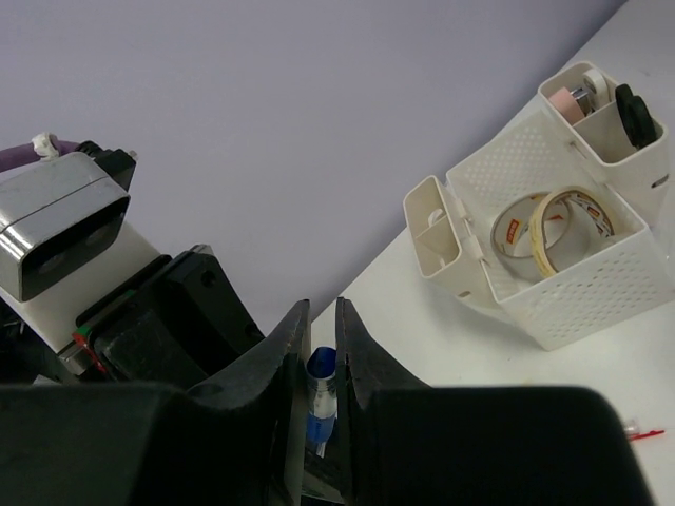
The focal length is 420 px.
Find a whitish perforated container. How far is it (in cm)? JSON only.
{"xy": [570, 300], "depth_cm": 33.5}
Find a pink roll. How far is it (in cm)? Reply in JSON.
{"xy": [565, 103], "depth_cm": 34.9}
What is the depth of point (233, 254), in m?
0.62
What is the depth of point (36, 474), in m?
0.03
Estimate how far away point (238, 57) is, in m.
0.49
